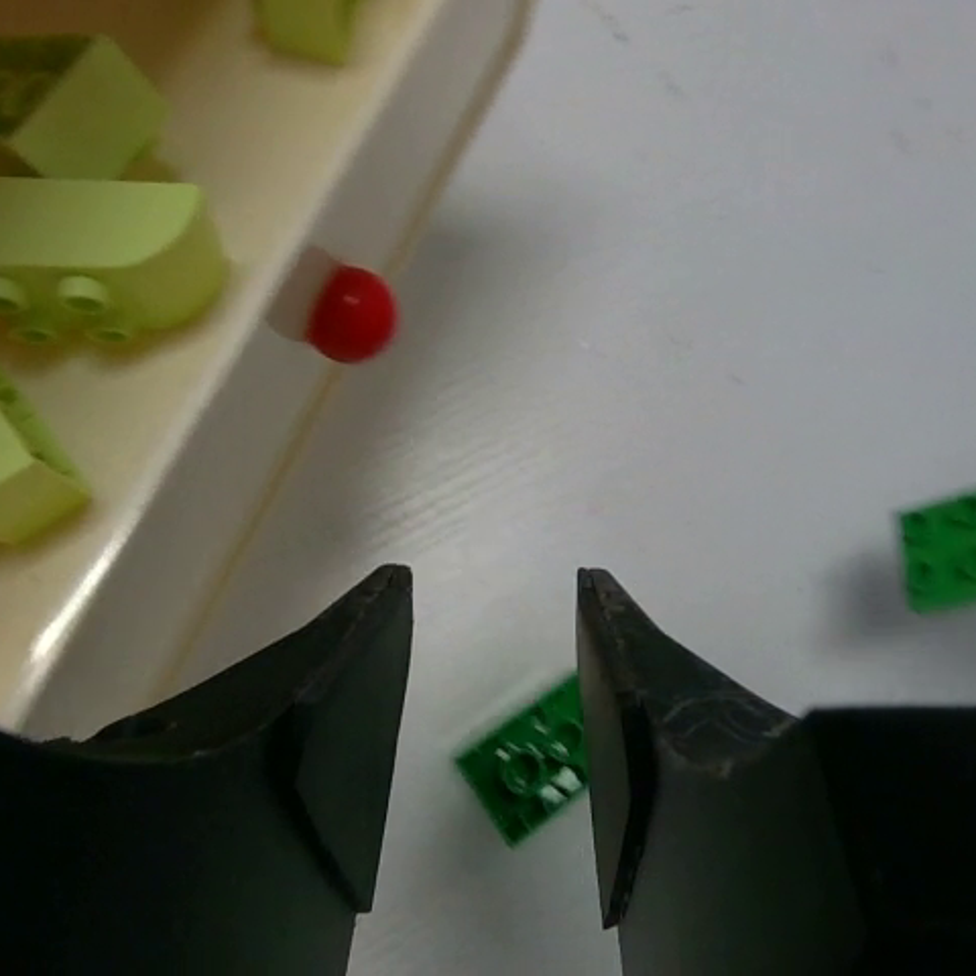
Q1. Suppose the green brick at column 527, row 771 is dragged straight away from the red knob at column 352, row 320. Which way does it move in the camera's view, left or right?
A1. right

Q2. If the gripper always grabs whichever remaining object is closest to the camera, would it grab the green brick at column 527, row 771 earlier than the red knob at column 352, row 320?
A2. no

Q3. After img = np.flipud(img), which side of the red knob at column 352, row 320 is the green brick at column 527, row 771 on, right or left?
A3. right

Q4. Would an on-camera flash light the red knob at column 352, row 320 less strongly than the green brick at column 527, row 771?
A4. no

